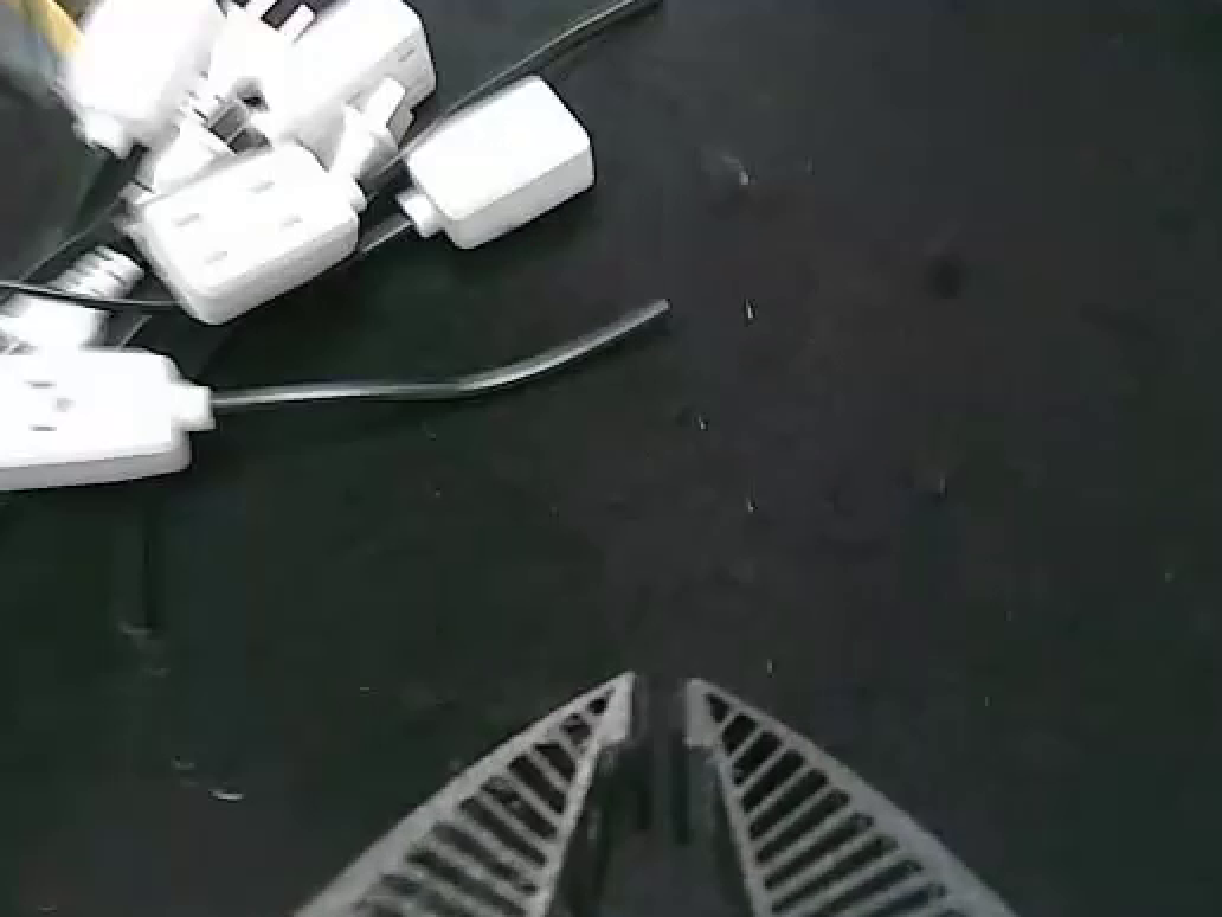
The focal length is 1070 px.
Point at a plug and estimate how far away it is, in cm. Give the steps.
Pixel: (67, 415)
Endpoints: (97, 351), (97, 482)
Size in the image = 482 - 351 = 131 px
Actual size ~ 3.5 cm
Distance = focal length * actual size / size in the image = 1070 * 3.5 / 131 = 28.6 cm
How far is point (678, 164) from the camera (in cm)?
32.2
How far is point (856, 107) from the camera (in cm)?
33.5
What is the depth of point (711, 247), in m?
0.315
